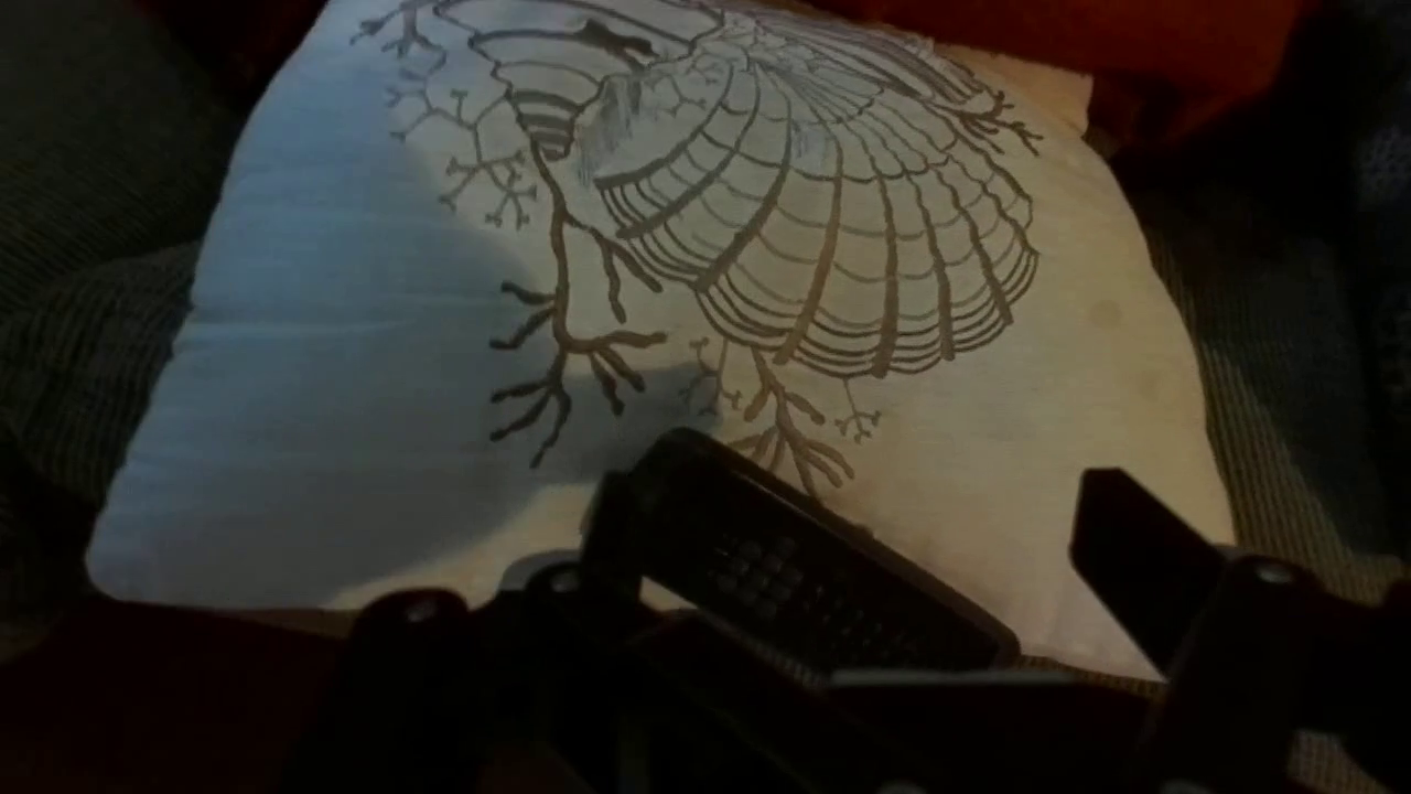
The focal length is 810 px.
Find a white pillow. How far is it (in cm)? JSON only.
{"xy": [332, 331], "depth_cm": 26.4}
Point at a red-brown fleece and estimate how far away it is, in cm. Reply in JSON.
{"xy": [1156, 45], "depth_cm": 42.8}
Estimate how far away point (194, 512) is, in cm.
25.8
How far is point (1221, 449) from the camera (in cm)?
48.2
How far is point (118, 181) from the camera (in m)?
0.419
